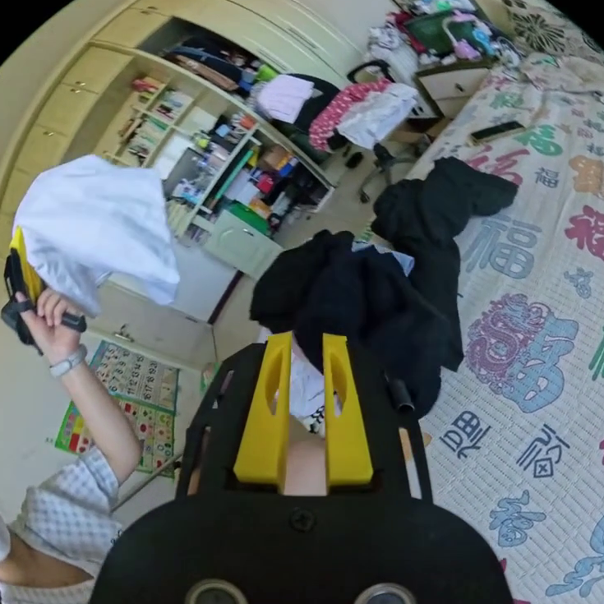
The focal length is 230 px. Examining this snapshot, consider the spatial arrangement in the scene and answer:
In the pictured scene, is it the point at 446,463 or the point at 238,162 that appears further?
the point at 238,162

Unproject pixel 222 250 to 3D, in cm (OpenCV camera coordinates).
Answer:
(-75.5, -50.8, 213.5)

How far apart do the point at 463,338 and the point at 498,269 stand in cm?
16.3

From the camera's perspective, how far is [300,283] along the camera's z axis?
0.46m

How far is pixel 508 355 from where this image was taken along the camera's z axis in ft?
0.94

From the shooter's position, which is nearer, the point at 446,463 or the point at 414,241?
the point at 446,463

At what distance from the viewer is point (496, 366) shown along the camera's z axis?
0.960 ft

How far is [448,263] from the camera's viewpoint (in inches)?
15.28

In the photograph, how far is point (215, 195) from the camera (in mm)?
1949

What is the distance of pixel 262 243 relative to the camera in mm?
2242

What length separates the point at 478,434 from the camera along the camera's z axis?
0.860ft

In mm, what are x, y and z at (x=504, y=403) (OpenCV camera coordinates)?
(323, 145, 255)

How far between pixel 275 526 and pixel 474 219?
62.8 cm

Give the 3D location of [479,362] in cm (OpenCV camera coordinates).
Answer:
(30.6, 9.2, 31.8)

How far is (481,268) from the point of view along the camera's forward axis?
0.39 m

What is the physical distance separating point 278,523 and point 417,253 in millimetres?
469

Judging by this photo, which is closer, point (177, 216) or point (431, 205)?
point (431, 205)

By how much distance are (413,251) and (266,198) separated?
2301mm

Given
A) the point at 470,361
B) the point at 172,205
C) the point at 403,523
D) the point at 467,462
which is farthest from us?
the point at 172,205

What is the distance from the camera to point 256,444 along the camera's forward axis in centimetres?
6.0

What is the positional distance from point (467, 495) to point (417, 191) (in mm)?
611

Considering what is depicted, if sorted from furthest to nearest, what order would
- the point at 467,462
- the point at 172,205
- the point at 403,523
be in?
the point at 172,205 → the point at 467,462 → the point at 403,523

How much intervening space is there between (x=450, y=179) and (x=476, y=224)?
0.382 ft
